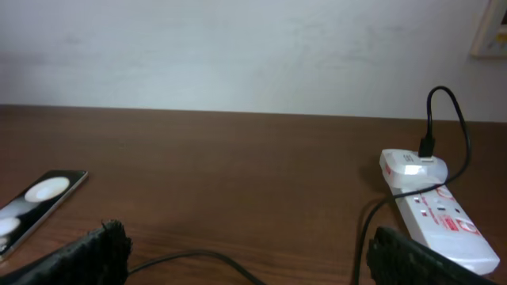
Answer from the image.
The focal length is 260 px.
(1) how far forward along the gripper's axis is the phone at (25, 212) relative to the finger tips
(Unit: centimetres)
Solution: 19.9
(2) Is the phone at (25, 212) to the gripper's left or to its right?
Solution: left
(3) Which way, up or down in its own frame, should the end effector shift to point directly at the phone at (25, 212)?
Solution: down
